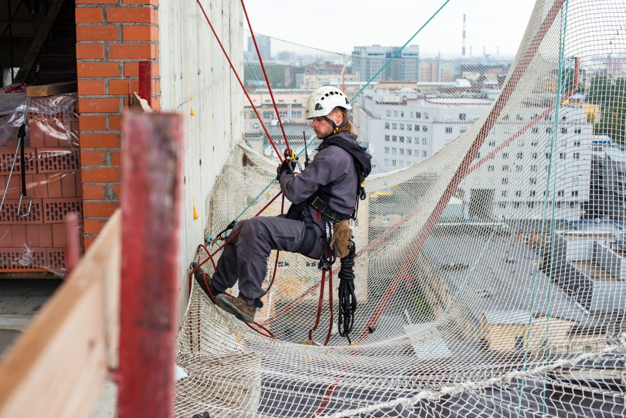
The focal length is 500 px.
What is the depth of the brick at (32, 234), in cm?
344.5
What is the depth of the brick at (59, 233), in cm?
347.3
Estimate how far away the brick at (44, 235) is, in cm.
345.5
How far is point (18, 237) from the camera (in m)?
3.44
